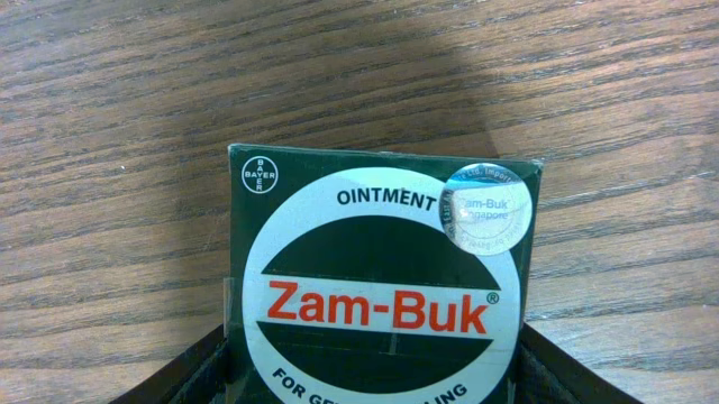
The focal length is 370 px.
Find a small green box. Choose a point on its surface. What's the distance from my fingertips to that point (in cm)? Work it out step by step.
Where the fingertips would meet: pixel (359, 332), depth: about 9.5 cm
Small green box: pixel (380, 237), depth: about 7.0 cm
Forward = object depth - fingertip depth = 7.0 - 9.5 = -2.5 cm
Right of the fingertips: about 0.4 cm
Down from the fingertips: about -2.7 cm
Straight-line distance = sqrt(forward^2 + right^2 + down^2) = sqrt((-2.5)^2 + 0.4^2 + (-2.7)^2) = 3.7 cm
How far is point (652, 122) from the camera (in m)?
0.093
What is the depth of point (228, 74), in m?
0.100
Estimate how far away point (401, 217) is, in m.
0.069
